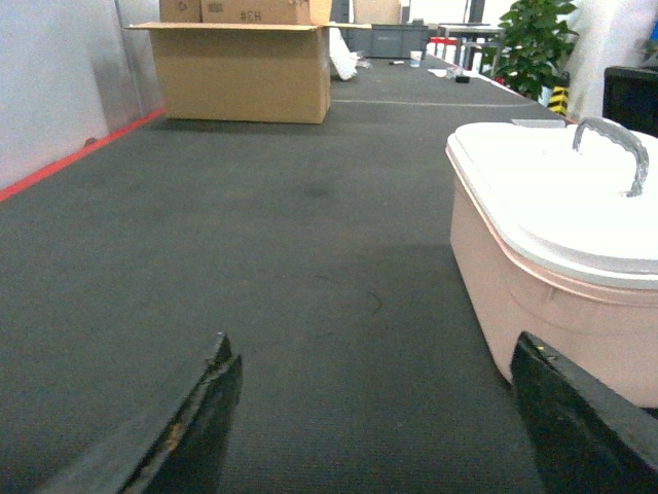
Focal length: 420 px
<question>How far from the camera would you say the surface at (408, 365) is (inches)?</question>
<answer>About 15.2in.</answer>
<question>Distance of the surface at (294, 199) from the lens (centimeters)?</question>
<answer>About 71.2cm.</answer>
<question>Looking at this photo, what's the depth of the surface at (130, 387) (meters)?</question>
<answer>About 0.361m.</answer>
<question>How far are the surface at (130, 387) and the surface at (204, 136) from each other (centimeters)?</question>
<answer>About 80.2cm.</answer>
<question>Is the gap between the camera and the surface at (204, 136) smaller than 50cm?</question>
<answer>No.</answer>
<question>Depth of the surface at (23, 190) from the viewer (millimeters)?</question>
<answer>About 728mm.</answer>
